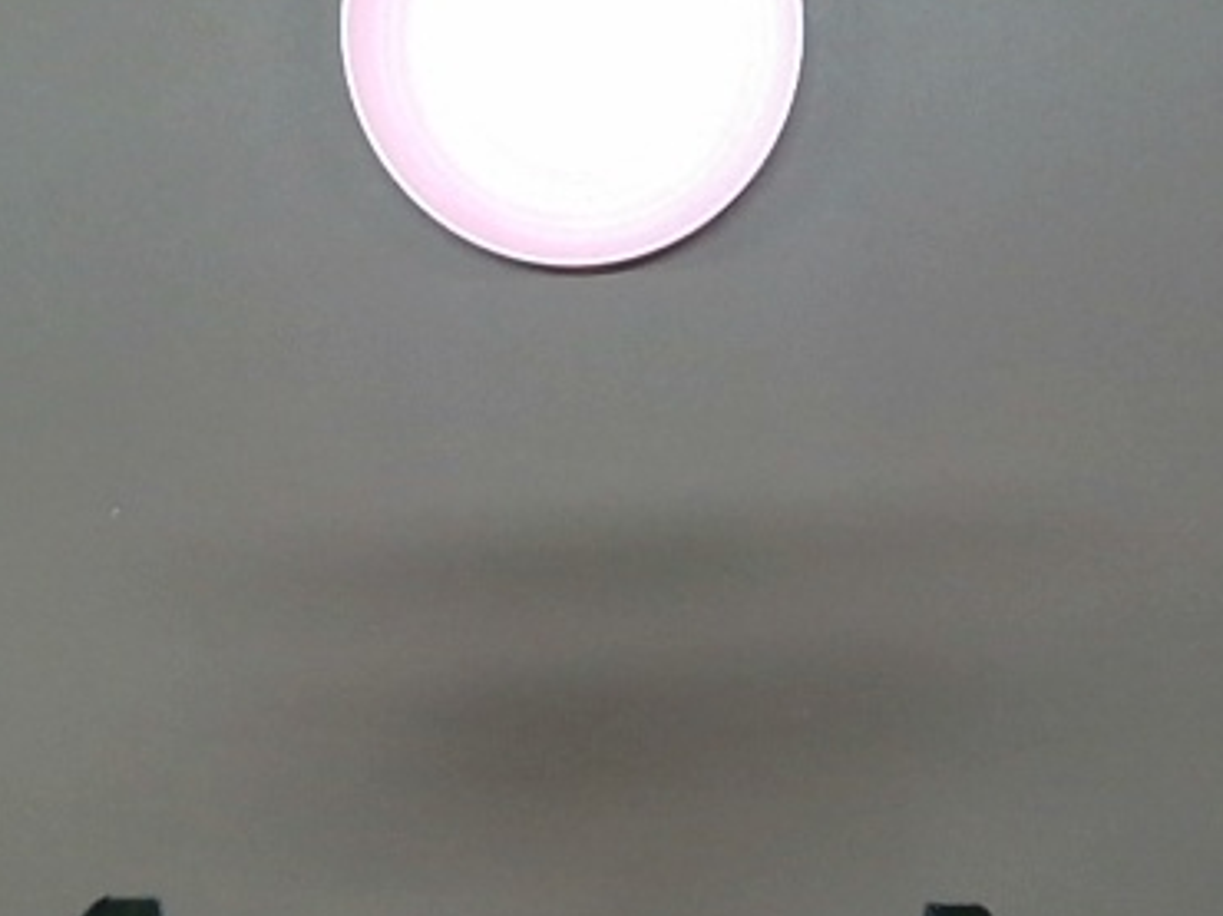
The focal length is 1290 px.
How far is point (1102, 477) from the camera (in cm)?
58.6
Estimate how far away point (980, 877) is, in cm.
61.4
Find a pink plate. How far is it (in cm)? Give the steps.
Position in the image: (570, 18)
Edge pixels: (342, 28), (801, 28)
Apparent size = 801 - 342 = 459 px
Physical size: about 19.6 cm
Depth = focal length * physical size / apparent size = 1290 * 19.6 / 459 = 55.1 cm
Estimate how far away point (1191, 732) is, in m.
0.602
